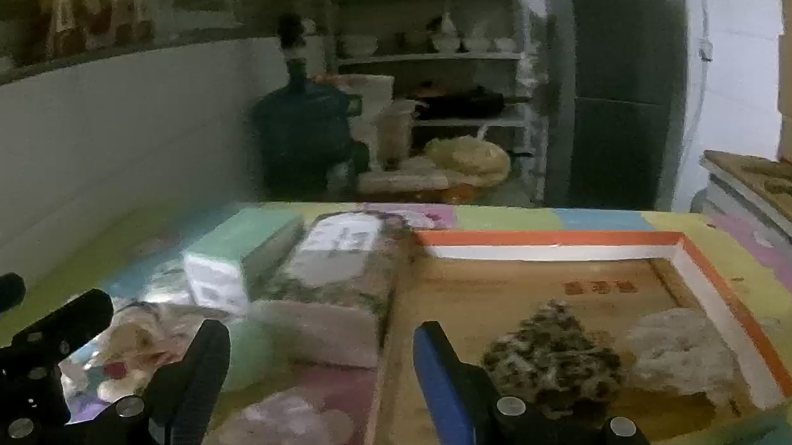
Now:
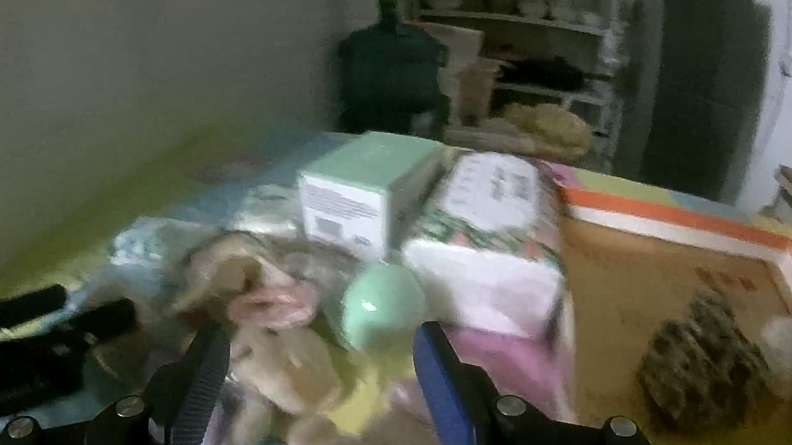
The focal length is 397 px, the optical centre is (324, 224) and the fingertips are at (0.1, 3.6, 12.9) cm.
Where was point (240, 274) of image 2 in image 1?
[136, 336]
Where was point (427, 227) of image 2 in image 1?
[270, 289]
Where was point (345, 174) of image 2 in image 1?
[213, 252]
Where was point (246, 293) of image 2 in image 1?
[143, 349]
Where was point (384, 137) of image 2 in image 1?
[254, 212]
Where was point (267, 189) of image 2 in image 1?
[170, 264]
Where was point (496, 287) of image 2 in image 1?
[325, 331]
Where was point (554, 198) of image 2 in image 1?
[396, 246]
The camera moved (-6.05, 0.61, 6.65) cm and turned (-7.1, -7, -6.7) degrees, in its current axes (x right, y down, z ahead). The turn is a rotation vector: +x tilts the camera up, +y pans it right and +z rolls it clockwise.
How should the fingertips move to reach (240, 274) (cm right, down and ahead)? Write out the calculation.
Match in image 1: (136, 336)
Lens distortion: too large to triangulate
Depth ≈ 17.9 cm
Right of the camera = (x - centre x) · depth / focal length = (240 - 324) · 17.9 / 397 = -3.8 cm
Down from the camera = (y - centre y) · depth / focal length = (274 - 224) · 17.9 / 397 = 2.3 cm
Offset = (right, down, depth) - fingertips = (-3.8, 2.3, 17.9) - (0.1, 3.6, 12.9) = (-3.9, -1.3, 5.0) cm
If I closed now, would that point be between the fingertips? no
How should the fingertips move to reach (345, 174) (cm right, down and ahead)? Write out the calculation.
Match in image 1: (213, 252)
Lens distortion: small
With the camera's turn undone = (213, 252) rotated by (7.1, 7, 6.7) degrees = (264, 193)
Disparity in x = 264 - 345 = -81 px
Pixels from centre = 264 - 324 = -60 px
Depth = (focal length · move right - pixels from centre · move ahead) / disparity = (397 · (-6.05) - (-60) · 6.65) / (-81) = (-2401.85 - (-399)) / (-81) = -2002.85 / (-81) = 24.7 cm
Right of the camera = (x - centre x) · depth / focal length = (345 - 324) · 24.7 / 397 = 1.3 cm
Down from the camera = (y - centre y) · depth / focal length = (174 - 224) · 24.7 / 397 = -3.1 cm
Offset = (right, down, depth) - fingertips = (1.3, -3.1, 24.7) - (0.1, 3.6, 12.9) = (1.2, -6.7, 11.8) cm
If I closed now, would that point be between the fingertips? no
